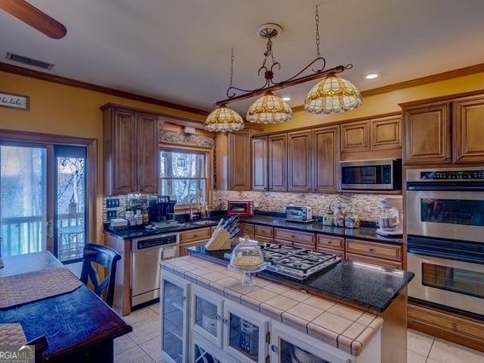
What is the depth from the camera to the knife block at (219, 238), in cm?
248.8
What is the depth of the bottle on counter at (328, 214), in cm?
409.0
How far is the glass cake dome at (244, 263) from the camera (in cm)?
181.6
